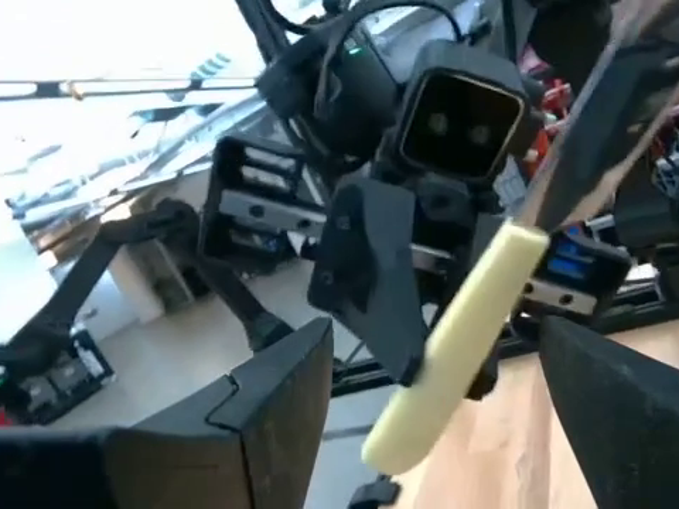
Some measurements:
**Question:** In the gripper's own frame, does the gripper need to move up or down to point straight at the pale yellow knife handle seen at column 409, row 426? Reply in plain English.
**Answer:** It's down in the gripper's frame.

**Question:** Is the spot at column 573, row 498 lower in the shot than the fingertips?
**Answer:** Yes.

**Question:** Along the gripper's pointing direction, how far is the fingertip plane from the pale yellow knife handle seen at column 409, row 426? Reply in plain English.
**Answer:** Approximately 1.3 centimeters.

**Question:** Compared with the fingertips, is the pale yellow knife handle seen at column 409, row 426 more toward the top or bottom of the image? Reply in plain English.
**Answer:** The pale yellow knife handle seen at column 409, row 426 is nearer the bottom of the image than the fingertips.

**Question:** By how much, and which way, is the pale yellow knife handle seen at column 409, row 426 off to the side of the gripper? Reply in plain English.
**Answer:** 0.5 centimeters left, approximately.

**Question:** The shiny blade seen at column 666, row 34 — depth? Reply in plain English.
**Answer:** Its depth is about 8.3 centimeters.

